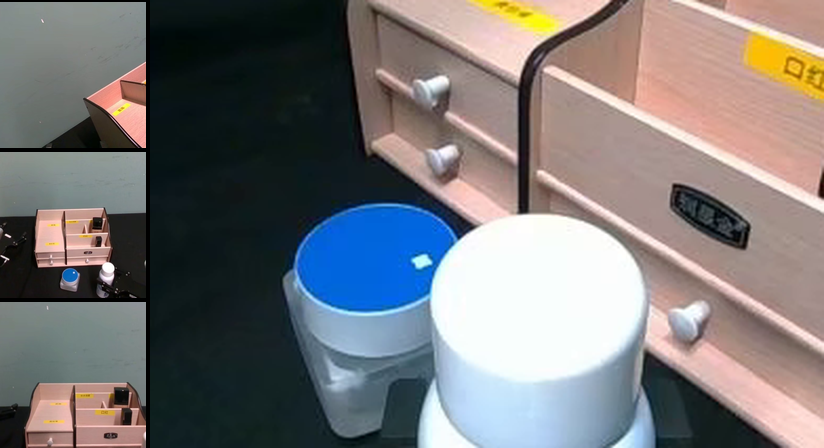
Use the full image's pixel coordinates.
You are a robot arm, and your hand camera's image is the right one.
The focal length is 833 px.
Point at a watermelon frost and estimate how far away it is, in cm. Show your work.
Location: (370, 270)
Opposite edges: (335, 431), (380, 204)
Size in the image = sqrt((380 - 335)**2 + (431 - 204)**2) = 231 px
Physical size ~ 7.8 cm
Distance = focal length * physical size / size in the image = 833 * 7.8 / 231 = 28.1 cm
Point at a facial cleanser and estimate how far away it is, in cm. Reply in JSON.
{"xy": [538, 339], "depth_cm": 12.3}
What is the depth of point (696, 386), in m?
0.297
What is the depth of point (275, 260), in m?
0.352
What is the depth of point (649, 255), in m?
0.301
